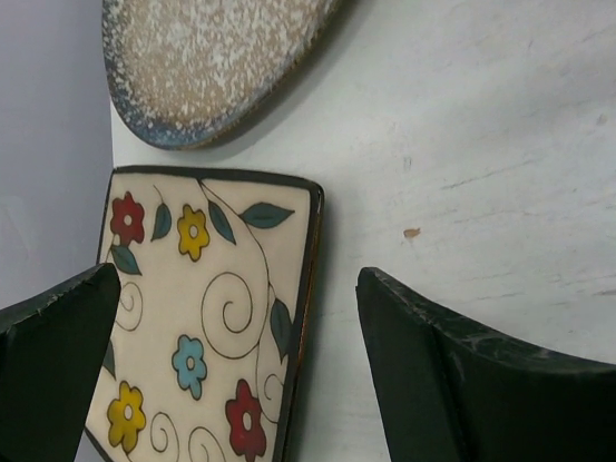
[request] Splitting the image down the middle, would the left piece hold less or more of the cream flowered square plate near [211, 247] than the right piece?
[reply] More
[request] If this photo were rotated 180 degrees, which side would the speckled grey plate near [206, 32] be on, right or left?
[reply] Right
